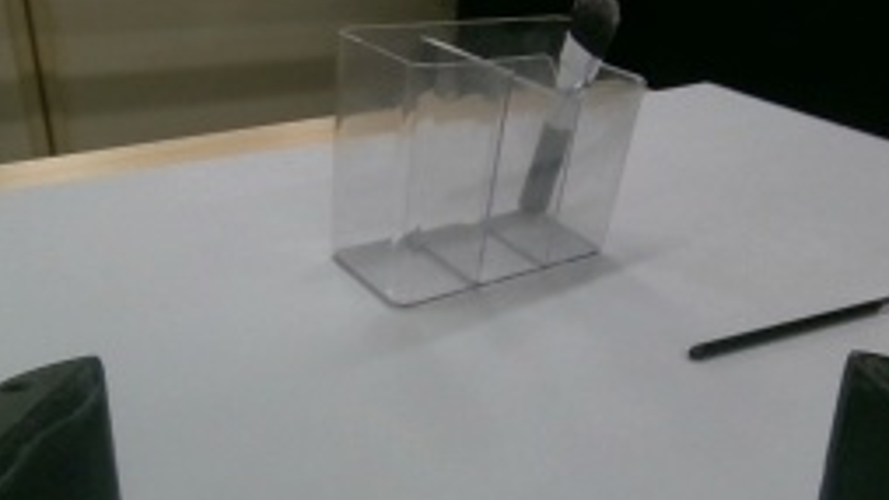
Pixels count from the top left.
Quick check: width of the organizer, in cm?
13.2 cm
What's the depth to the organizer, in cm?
30.7 cm
